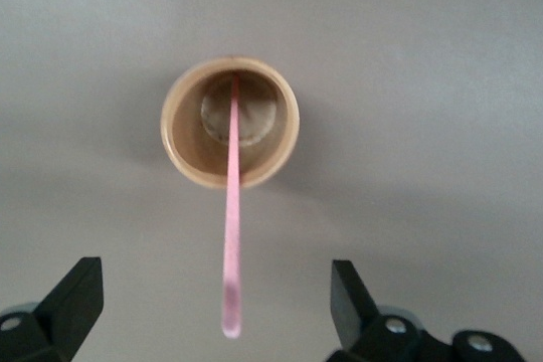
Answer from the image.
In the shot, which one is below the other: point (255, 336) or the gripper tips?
point (255, 336)

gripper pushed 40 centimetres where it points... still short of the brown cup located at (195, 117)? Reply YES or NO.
NO

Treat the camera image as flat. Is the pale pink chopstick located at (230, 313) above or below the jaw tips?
below

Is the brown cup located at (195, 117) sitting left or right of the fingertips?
left

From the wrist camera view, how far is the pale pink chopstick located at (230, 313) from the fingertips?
1.8 centimetres

